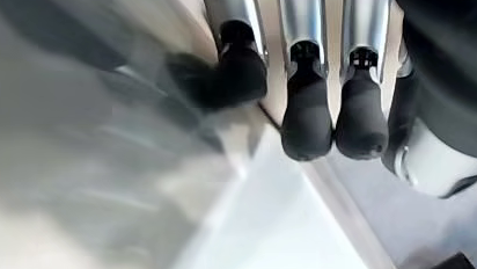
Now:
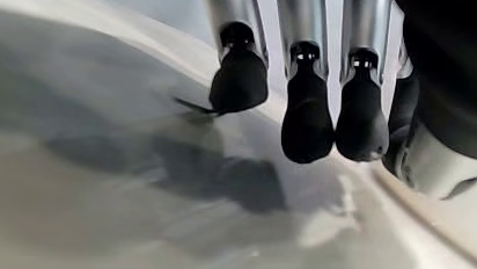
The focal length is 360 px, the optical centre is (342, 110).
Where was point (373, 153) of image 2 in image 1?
on the gripper
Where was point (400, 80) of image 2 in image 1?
on the gripper
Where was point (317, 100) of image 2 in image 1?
on the gripper
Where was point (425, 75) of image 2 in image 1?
on the gripper
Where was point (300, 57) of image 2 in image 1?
on the gripper
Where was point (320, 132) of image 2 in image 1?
on the gripper
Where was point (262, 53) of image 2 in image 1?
on the gripper
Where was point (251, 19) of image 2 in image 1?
on the gripper
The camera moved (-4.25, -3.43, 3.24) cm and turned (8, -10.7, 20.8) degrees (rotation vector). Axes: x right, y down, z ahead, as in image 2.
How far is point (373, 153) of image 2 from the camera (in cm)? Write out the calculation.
Same point in image 1: it moves with the camera, so can't triangulate
Depth by eye ≈ 12.1 cm
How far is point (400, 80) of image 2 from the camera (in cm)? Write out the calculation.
Same point in image 1: it moves with the camera, so can't triangulate
Depth by eye ≈ 13.6 cm
